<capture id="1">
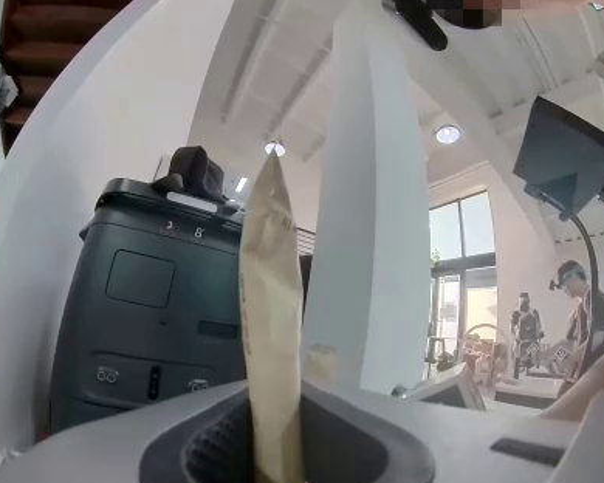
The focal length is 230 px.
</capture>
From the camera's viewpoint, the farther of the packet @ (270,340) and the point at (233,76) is the point at (233,76).
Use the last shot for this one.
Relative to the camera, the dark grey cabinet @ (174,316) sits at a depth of 505 mm.
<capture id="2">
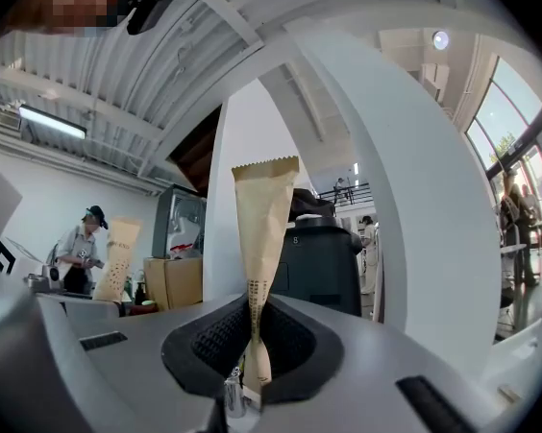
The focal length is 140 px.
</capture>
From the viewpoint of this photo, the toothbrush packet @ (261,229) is 85 mm away.
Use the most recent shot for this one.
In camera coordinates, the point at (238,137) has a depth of 1132 mm.
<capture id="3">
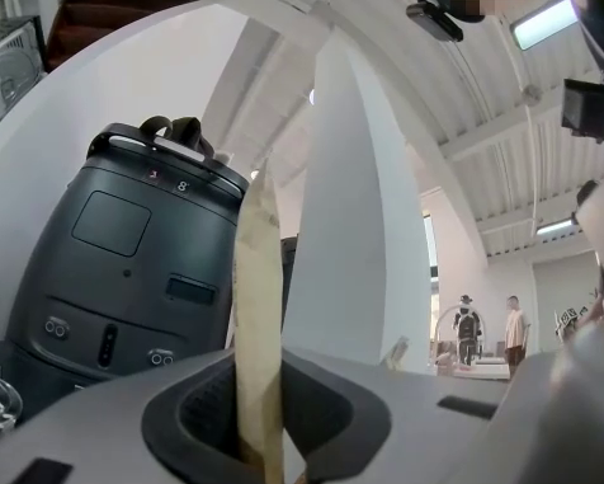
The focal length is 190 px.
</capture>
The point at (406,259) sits 315 mm from the camera.
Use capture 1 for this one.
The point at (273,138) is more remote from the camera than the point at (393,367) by 5782 mm.
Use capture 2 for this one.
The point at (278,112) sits 2337 mm from the camera.
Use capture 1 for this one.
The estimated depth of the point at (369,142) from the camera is 555 mm.
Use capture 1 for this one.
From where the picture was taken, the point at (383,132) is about 560 mm away.
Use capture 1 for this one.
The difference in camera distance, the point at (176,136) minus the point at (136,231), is 1554 mm.
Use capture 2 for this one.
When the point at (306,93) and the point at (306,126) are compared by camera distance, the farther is the point at (306,126).
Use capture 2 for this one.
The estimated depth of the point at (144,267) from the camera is 805 mm.
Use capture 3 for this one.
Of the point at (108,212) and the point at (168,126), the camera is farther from the point at (168,126).
